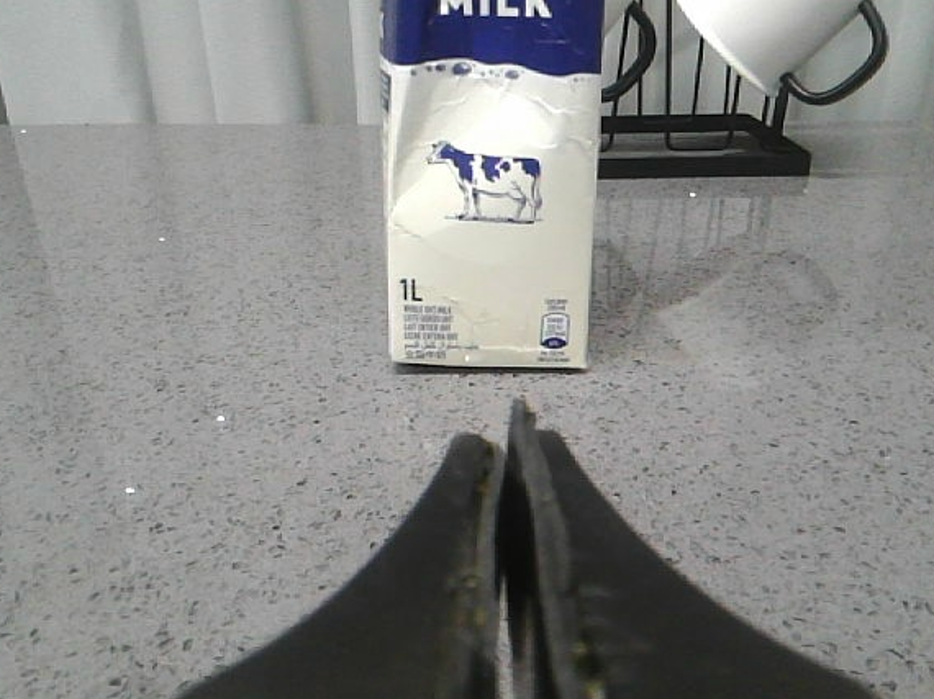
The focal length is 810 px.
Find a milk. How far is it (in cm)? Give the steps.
Location: (490, 28)
Edges: (385, 153), (594, 157)
Apparent span = √((594 - 385)² + (157 - 153)²) = 209 px
Physical span ≈ 6.9 cm
Distance = focal length × physical span / apparent span = 810 × 6.9 / 209 = 26.7 cm
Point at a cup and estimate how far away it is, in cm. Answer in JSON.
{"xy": [767, 4], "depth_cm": 47.0}
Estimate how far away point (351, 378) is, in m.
0.299
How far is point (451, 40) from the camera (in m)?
0.253
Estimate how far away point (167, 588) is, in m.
0.207
